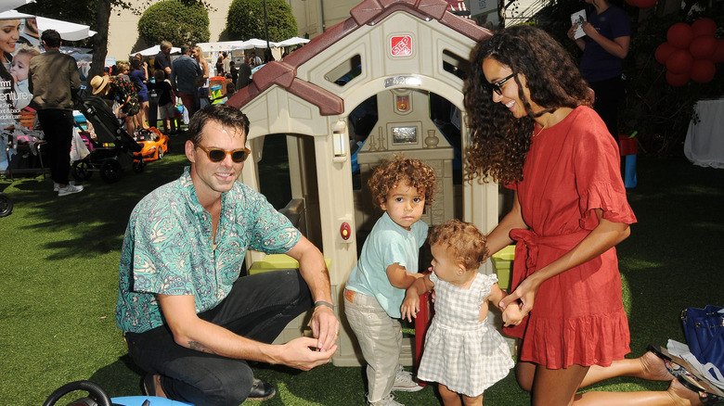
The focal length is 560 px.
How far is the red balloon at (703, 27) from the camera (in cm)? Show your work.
Endpoints: (691, 27), (716, 27)
True size ~ 32.5 cm
Size in pixels = 716 - 691 = 25 px
Distance = focal length * true size / size in pixels = 560 * 32.5 / 25 = 728.0 cm
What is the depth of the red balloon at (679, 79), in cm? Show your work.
Endpoints: (665, 76), (689, 80)
True size ~ 33.4 cm
Size in pixels = sqrt((689 - 665)**2 + (80 - 76)**2) = 24 px
Distance = focal length * true size / size in pixels = 560 * 33.4 / 24 = 779.3 cm
